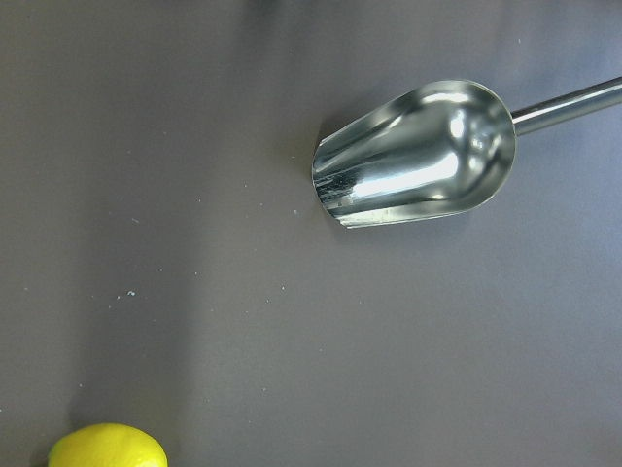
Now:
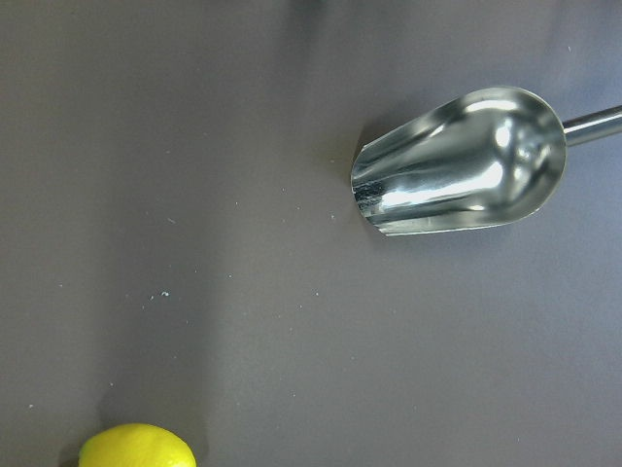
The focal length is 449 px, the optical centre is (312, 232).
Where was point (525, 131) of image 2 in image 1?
[477, 122]
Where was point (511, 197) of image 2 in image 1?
[467, 185]
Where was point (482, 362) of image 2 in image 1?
[447, 349]
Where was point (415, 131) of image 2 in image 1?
[374, 123]
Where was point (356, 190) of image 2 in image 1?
[317, 183]
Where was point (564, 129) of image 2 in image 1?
[512, 120]
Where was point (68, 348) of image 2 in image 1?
[35, 351]
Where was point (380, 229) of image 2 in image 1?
[341, 221]
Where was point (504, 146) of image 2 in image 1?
[459, 137]
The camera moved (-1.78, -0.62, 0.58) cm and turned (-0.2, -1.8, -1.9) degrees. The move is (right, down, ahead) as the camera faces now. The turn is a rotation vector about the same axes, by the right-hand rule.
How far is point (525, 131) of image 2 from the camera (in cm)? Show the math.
Match in image 1: (477, 122)
Lens distortion: small
Corrected for the turn = (477, 122) rotated by (0.2, 1.8, 1.9) degrees = (497, 125)
Parallax in x = 497 - 525 = -28 px
Pixels from centre = 497 - 312 = 185 px
Depth = (focal length * move right - pixels from centre * move ahead) / parallax = (449 * (-1.78) - 185 * 0.58) / (-28) = (-799.22 - 107.3) / (-28) = -906.52 / (-28) = 32.4 cm
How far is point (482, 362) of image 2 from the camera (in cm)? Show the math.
Match in image 1: (447, 349)
Lens distortion: small
Corrected for the turn = (447, 349) rotated by (0.2, 1.8, 1.9) degrees = (458, 353)
Parallax in x = 458 - 482 = -24 px
Pixels from centre = 458 - 312 = 146 px
Depth = (focal length * move right - pixels from centre * move ahead) / parallax = (449 * (-1.78) - 146 * 0.58) / (-24) = (-799.22 - 84.68) / (-24) = -883.9 / (-24) = 36.8 cm
